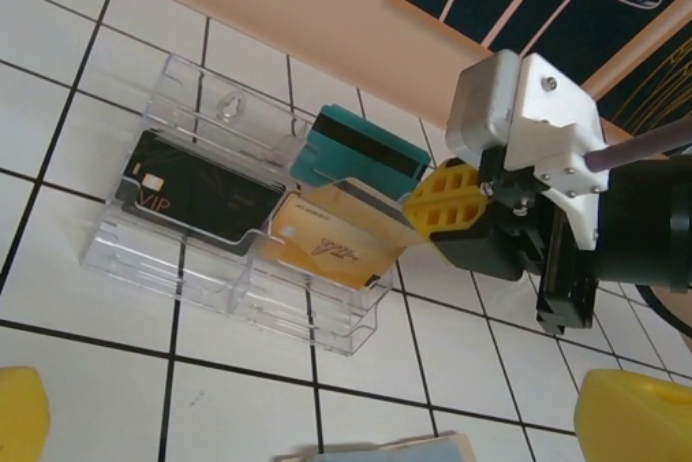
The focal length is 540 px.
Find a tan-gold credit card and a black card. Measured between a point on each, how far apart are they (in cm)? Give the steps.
Tan-gold credit card: at (324, 245), depth ≈ 36.8 cm
Black card: at (175, 187), depth ≈ 32.8 cm
Difference in the image plane ≈ 9.9 cm
Depth difference = 36.8 − 32.8 = 4.0 cm
Straight-line distance = √(difference in the image plane² + depth difference²) = √(9.9² + 4.0²) = 10.7 cm
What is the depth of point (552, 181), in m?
0.187
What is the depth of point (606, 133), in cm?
78.9
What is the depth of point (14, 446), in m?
0.085
